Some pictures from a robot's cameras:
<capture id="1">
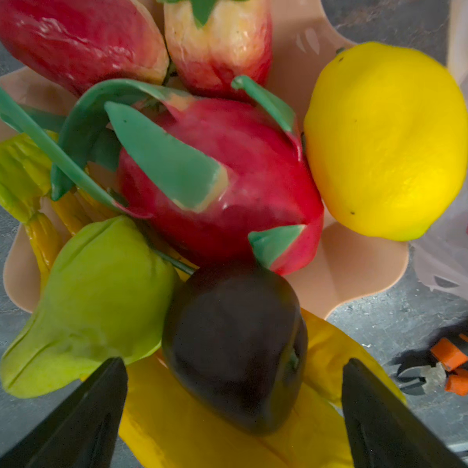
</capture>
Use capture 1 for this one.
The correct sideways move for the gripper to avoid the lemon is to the left.
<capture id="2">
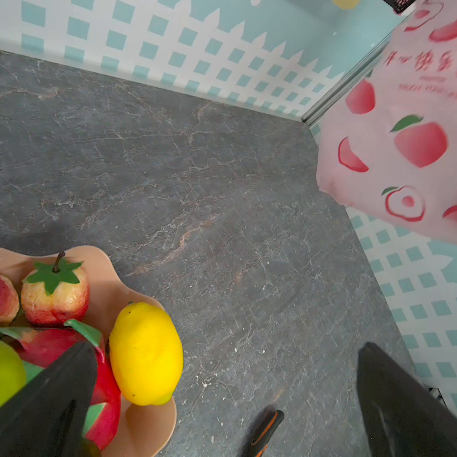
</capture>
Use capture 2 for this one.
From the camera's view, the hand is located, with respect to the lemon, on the right.
